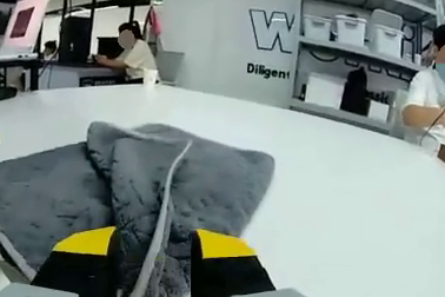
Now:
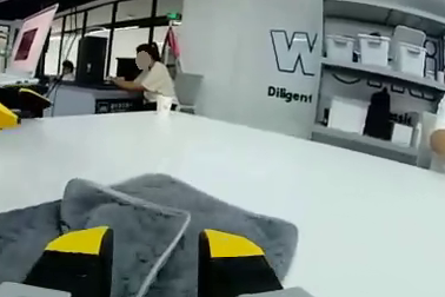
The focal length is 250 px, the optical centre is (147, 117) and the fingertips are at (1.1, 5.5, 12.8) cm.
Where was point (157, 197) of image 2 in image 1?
[160, 139]
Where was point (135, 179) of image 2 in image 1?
[141, 126]
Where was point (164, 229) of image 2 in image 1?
[172, 152]
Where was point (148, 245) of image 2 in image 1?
[160, 167]
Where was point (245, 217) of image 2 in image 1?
[234, 151]
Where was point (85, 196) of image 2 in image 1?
[106, 133]
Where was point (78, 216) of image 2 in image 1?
[105, 145]
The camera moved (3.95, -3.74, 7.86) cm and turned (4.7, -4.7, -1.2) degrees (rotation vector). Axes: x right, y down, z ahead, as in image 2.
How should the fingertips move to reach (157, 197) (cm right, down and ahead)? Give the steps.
Match in image 1: (160, 139)
Lens distortion: too large to triangulate
Estimated depth ~ 31.9 cm
Right of the camera ~ 1.3 cm
Down from the camera ~ 10.5 cm
From the fingertips = (right, down, depth) - fingertips = (1.3, 10.5, 31.9) - (1.1, 5.5, 12.8) = (0.2, 5.0, 19.1) cm
Would the fingertips close on that exact spot? no
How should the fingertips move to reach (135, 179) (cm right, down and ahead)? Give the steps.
Match in image 1: (141, 126)
Lens distortion: too large to triangulate
Estimated depth ~ 36.6 cm
Right of the camera ~ -1.7 cm
Down from the camera ~ 9.3 cm
From the fingertips = (right, down, depth) - fingertips = (-1.7, 9.3, 36.6) - (1.1, 5.5, 12.8) = (-2.8, 3.8, 23.8) cm
Would the fingertips close on that exact spot? no
